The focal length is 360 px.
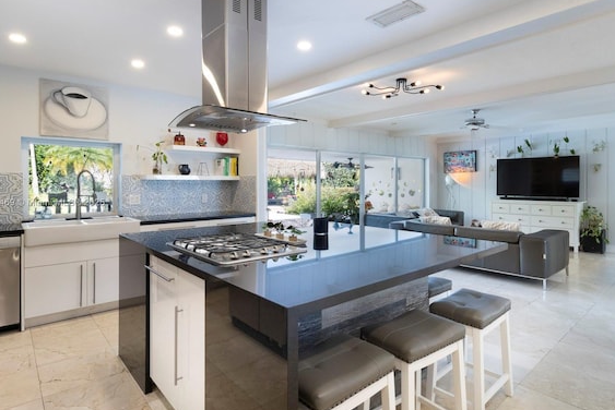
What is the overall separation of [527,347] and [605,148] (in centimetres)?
623

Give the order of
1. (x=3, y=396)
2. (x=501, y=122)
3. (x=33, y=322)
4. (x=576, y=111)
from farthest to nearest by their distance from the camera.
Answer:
(x=501, y=122), (x=576, y=111), (x=33, y=322), (x=3, y=396)

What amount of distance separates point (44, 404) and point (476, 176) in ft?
30.0

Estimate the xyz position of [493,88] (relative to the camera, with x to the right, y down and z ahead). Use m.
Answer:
(2.40, -1.50, 4.65)

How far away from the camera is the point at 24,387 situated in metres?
2.44

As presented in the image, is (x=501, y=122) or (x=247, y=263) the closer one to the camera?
(x=247, y=263)

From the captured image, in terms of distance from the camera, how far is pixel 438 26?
2.79 meters

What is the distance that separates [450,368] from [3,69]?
4.87 meters

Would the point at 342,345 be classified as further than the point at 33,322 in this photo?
No

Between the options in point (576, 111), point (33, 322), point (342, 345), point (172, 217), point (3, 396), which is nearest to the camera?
point (342, 345)

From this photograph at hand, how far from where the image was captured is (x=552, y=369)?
2.59 meters

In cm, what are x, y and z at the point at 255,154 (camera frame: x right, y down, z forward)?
(-71, -69, 495)

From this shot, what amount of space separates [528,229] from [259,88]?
7389mm

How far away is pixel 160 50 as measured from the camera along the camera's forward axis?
10.9ft

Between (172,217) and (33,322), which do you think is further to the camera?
(172,217)

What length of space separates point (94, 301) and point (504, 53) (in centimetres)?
471

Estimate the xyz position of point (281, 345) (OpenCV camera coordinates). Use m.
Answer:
(-0.08, 0.45, 1.18)

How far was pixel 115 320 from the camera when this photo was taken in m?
3.62

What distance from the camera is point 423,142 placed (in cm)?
923

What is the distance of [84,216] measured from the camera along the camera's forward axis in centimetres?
432

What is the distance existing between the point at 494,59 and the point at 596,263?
15.0 feet

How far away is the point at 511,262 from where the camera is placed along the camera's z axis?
15.5 feet

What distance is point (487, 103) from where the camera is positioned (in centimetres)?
479
